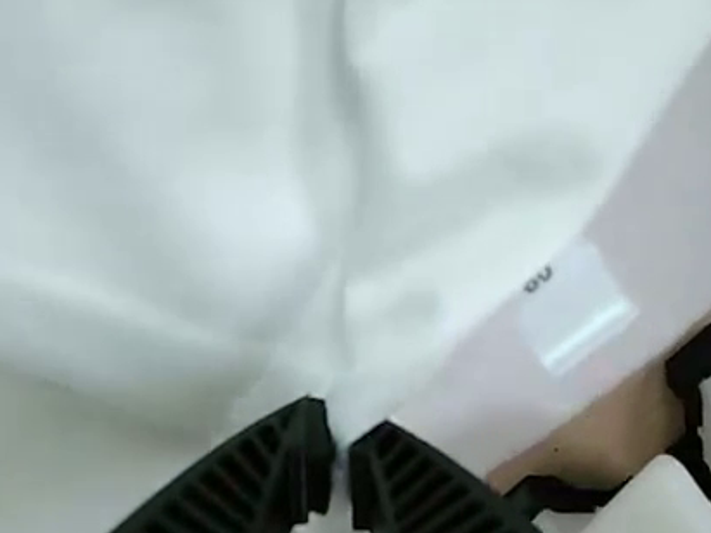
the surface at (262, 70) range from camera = 12.6 centimeters.
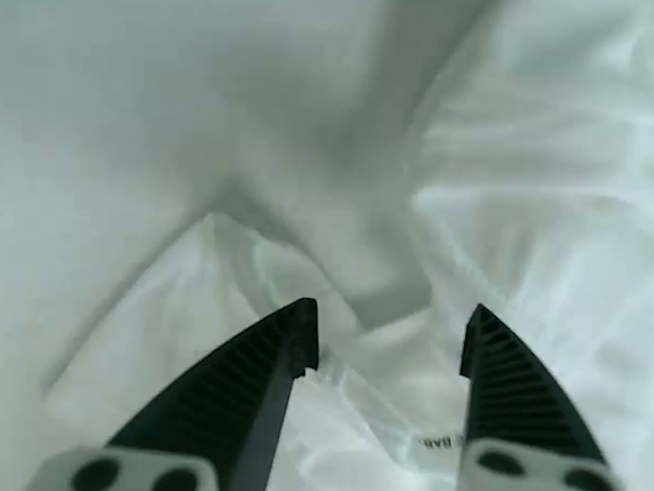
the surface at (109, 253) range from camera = 14.6 centimeters.
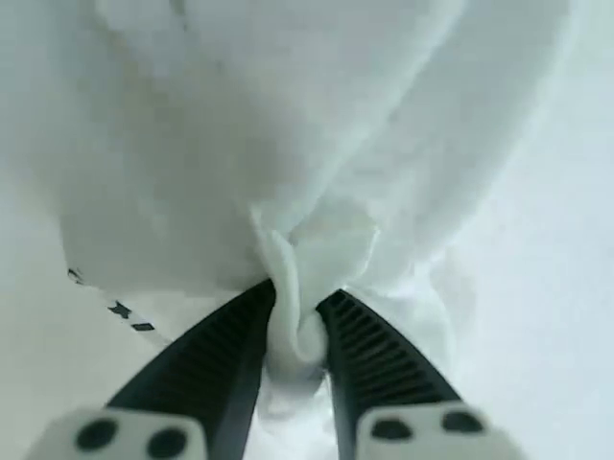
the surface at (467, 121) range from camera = 11.5 centimeters.
